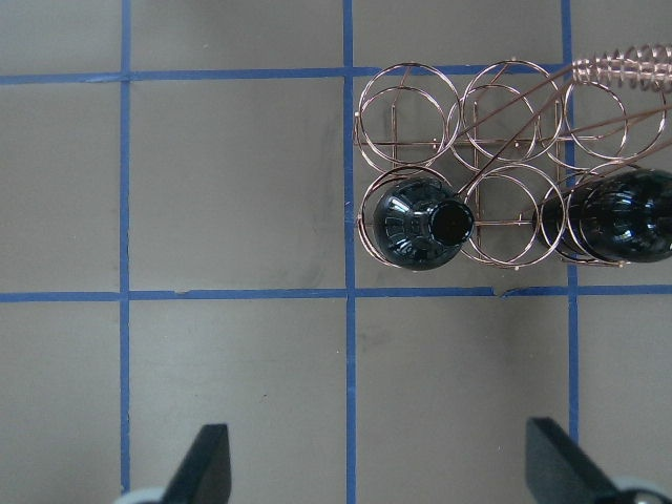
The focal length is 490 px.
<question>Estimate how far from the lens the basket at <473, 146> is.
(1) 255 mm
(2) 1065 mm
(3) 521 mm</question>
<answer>(3)</answer>
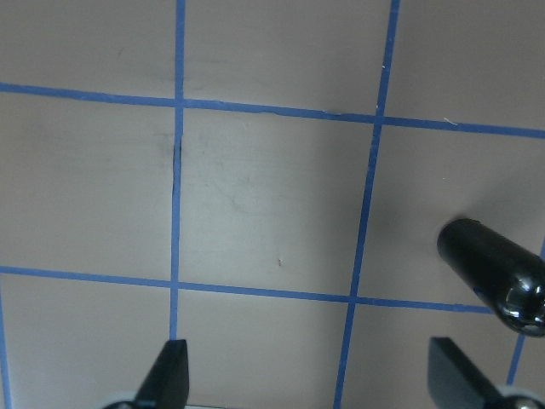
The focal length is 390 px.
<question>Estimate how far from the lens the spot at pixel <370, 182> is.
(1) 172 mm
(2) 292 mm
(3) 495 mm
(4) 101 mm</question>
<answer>(3)</answer>
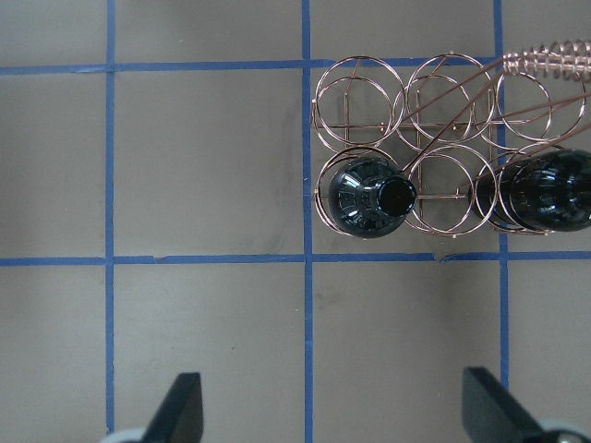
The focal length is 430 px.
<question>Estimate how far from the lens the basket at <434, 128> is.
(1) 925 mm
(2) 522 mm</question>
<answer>(2)</answer>
